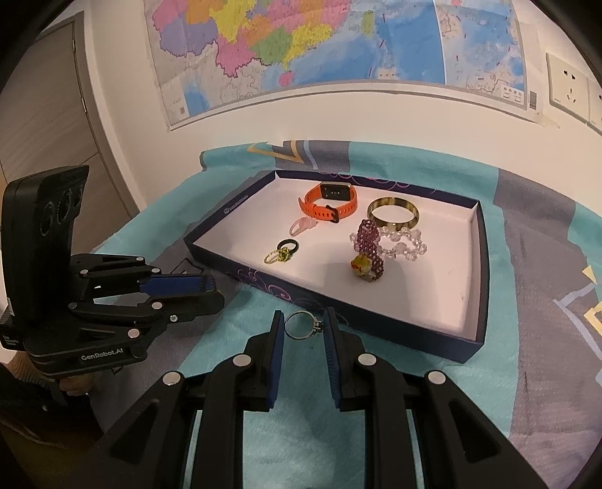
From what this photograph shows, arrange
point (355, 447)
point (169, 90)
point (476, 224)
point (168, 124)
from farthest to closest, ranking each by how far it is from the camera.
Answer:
point (168, 124), point (169, 90), point (476, 224), point (355, 447)

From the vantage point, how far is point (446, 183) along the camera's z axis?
29.2cm

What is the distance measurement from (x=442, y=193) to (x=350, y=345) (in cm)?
22.9

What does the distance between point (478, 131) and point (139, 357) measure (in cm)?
44.7

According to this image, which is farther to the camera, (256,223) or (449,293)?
(256,223)

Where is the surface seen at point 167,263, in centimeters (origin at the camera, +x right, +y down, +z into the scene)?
(-17.7, 0.5, 26.8)

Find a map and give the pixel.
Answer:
(338,45)

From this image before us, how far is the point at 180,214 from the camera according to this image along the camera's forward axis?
370 mm

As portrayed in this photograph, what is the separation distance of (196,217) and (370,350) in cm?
32.0

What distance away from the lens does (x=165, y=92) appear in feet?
1.59

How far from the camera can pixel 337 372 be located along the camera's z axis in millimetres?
77

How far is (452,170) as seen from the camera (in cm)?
27.7

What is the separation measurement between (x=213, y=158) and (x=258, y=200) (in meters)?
0.33

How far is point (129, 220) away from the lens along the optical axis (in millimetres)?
1130

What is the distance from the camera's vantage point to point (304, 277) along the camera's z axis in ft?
0.69

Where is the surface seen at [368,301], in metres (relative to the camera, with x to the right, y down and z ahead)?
(0.053, 0.034, 0.179)

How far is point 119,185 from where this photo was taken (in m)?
1.00

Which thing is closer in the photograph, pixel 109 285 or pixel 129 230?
pixel 109 285

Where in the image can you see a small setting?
(318, 326)
